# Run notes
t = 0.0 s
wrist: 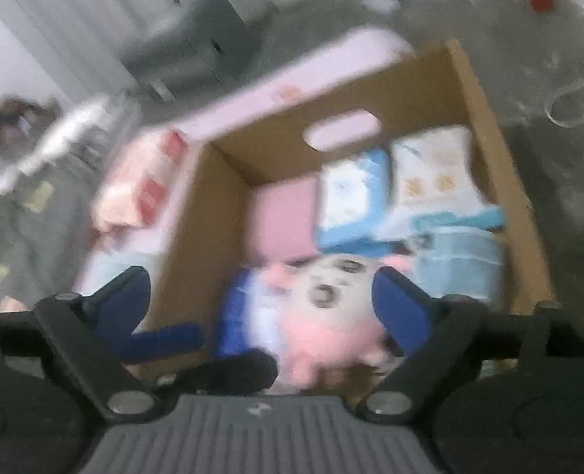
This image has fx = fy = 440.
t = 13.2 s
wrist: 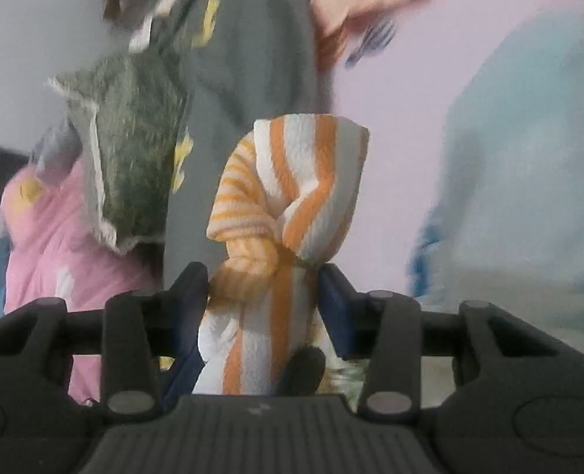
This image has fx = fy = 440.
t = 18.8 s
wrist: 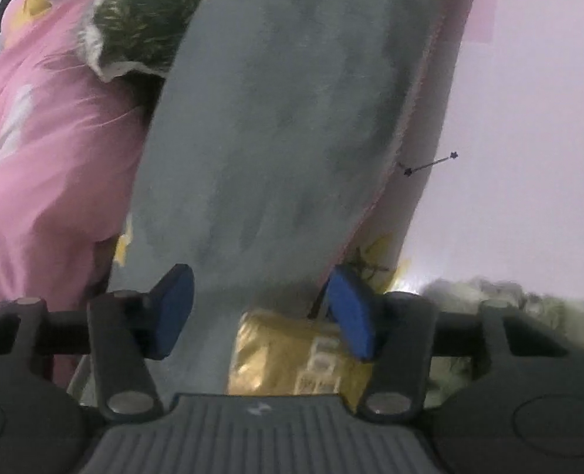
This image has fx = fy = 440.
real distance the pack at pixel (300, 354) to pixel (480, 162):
11.3 centimetres
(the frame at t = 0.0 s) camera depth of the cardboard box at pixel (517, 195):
23.6 centimetres
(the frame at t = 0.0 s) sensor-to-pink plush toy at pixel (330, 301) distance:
30.7 centimetres
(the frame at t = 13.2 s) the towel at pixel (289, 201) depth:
13.4 centimetres
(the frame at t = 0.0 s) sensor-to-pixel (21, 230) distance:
67.1 centimetres
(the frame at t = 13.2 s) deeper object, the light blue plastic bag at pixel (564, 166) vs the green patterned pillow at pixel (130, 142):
the green patterned pillow
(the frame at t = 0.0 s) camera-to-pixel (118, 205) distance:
63.9 centimetres
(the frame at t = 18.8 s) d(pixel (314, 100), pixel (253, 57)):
3.9 centimetres
